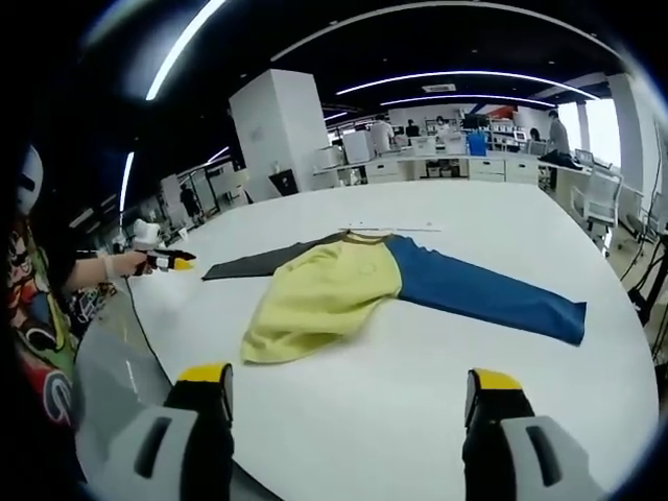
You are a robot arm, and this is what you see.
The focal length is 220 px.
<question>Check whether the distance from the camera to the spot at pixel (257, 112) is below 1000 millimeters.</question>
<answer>nope</answer>
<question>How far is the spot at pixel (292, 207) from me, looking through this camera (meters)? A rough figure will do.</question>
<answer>1.09 meters</answer>
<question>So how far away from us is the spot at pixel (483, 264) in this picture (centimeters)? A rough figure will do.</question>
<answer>34 centimeters</answer>
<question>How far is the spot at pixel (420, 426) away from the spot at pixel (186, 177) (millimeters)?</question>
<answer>6847 millimeters</answer>
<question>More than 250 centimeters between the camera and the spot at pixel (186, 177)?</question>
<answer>yep</answer>
